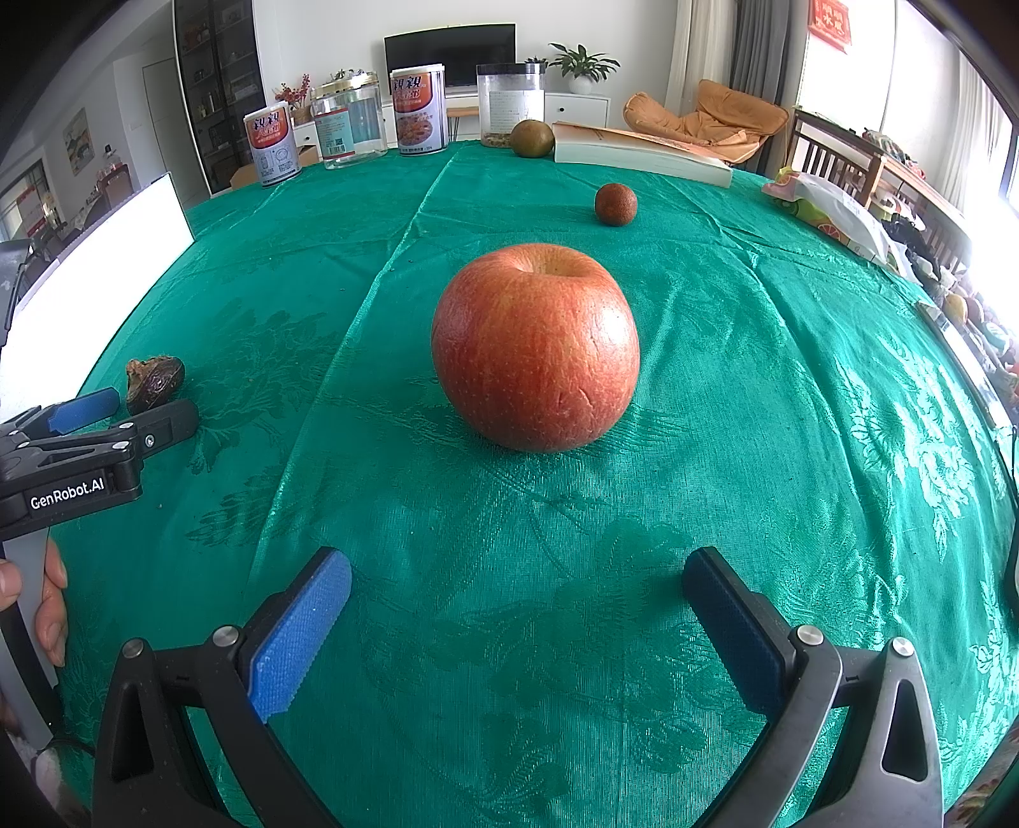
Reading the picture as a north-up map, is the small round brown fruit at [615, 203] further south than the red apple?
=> No
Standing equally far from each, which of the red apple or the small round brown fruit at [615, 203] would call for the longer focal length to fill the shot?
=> The small round brown fruit
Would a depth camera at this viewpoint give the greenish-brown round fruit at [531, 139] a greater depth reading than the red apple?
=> Yes
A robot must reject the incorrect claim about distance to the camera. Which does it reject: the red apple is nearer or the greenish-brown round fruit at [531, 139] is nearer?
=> The greenish-brown round fruit is nearer
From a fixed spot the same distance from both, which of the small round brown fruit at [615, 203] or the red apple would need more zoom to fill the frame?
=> The small round brown fruit
